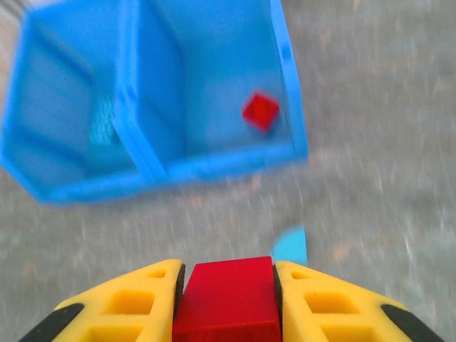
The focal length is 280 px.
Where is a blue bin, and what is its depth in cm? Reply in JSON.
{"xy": [213, 167], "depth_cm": 27.4}
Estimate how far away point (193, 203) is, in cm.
32.6
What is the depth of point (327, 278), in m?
0.076
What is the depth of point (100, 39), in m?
0.386
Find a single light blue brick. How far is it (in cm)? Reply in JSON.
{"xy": [290, 244], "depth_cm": 25.4}
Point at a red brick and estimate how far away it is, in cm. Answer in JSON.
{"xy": [226, 306], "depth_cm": 7.5}
